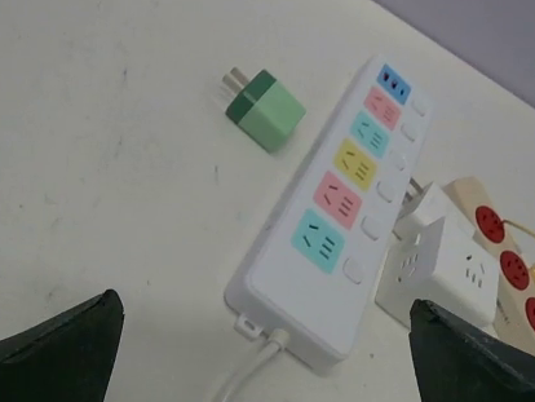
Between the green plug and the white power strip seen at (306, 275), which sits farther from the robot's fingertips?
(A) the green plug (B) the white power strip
A
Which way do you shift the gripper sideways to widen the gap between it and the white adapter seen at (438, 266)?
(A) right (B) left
B
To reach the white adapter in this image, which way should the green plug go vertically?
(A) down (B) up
A
